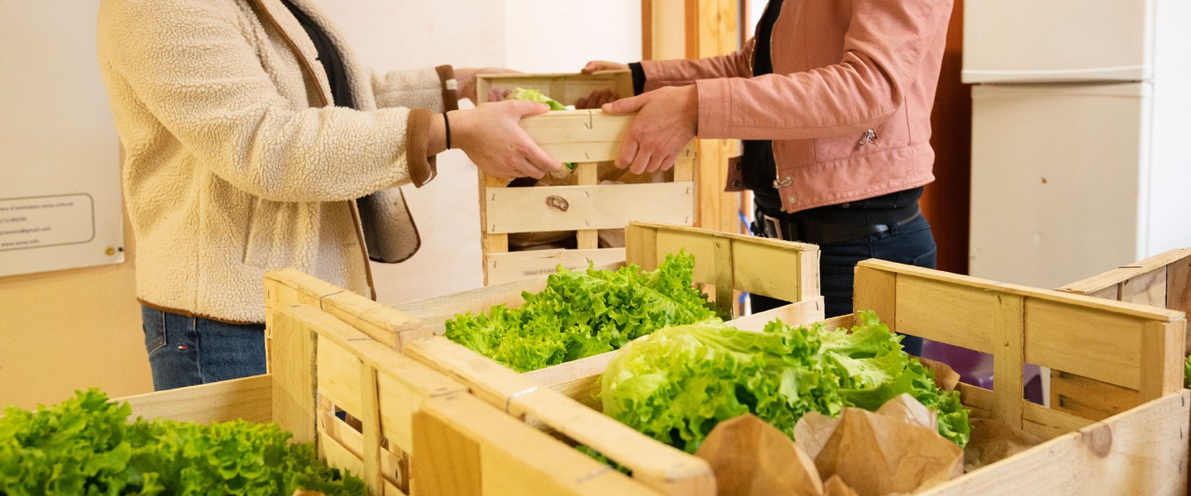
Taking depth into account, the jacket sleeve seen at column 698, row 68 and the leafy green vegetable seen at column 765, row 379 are 117 centimetres apart.
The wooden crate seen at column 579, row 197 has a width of 36 centimetres.
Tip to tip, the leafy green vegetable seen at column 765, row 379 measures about 33 centimetres.
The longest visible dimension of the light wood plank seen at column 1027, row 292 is 31 centimetres.
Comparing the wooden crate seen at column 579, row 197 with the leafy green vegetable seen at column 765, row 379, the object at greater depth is the wooden crate.
